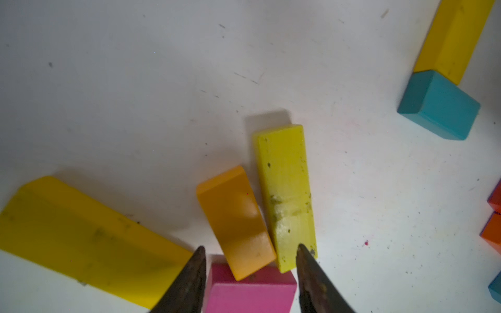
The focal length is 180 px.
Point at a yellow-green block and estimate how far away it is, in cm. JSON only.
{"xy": [279, 145], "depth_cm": 10.1}
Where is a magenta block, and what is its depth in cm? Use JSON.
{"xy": [263, 294], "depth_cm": 11.7}
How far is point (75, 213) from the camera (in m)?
0.08
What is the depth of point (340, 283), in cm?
15.0
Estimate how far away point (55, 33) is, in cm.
7.9
